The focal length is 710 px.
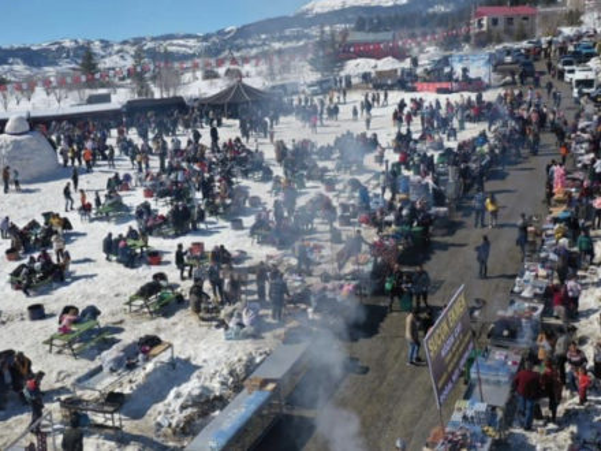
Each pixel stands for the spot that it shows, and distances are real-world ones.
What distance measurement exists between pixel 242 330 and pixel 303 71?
61147 mm

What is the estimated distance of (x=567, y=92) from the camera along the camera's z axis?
154ft

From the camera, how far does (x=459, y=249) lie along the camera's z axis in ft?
67.8

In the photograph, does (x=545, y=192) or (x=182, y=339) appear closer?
(x=182, y=339)

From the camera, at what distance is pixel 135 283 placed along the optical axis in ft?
66.9

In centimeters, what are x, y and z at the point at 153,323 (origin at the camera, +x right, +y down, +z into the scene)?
(-361, 240, 1750)

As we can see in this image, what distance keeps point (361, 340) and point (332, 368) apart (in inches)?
58.2

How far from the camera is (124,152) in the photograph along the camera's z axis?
36.5 metres

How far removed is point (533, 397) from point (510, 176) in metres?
17.9

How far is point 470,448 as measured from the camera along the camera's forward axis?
10.6 metres

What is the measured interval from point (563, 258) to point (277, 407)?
8.26 m

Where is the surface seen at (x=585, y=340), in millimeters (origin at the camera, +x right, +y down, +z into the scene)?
(5786, 2346, 14645)

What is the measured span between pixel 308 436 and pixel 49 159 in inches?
1009

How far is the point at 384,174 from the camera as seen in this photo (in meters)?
27.1

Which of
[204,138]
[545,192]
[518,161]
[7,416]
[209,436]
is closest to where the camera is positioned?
[209,436]

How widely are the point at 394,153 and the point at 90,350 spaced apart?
68.3 ft

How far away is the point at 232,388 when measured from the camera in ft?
45.0

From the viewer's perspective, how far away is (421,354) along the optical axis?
1455 cm

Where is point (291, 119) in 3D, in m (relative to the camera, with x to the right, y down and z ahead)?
(-0.56, -6.61, 44.62)

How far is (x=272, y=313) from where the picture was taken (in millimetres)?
16912

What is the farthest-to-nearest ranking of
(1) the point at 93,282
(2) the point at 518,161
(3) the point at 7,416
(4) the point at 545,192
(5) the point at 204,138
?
(5) the point at 204,138, (2) the point at 518,161, (4) the point at 545,192, (1) the point at 93,282, (3) the point at 7,416

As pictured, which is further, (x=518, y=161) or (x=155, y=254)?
(x=518, y=161)

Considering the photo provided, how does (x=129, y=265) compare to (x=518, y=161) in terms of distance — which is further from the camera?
(x=518, y=161)
